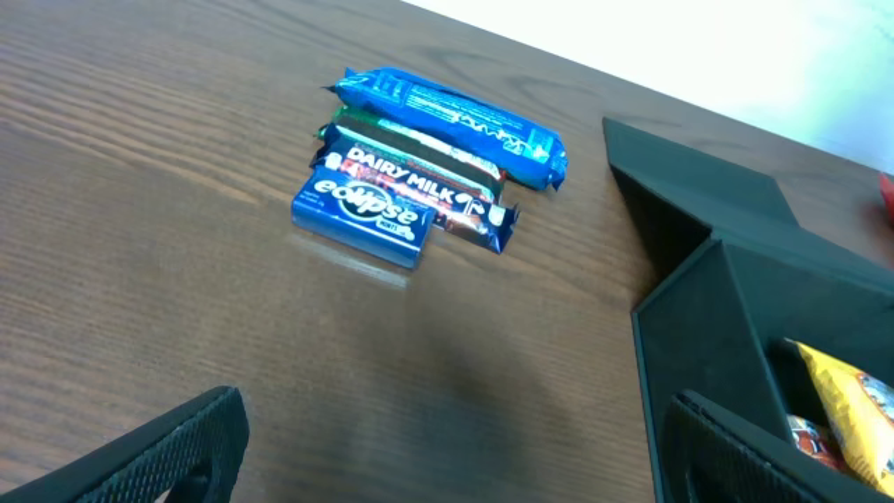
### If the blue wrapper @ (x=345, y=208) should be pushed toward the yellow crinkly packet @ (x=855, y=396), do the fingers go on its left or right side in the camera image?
left

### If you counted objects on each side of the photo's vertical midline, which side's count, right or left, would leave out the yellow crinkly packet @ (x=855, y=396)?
left

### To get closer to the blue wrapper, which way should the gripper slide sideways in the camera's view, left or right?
left

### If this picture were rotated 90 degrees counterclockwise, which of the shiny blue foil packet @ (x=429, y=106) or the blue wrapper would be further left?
the shiny blue foil packet

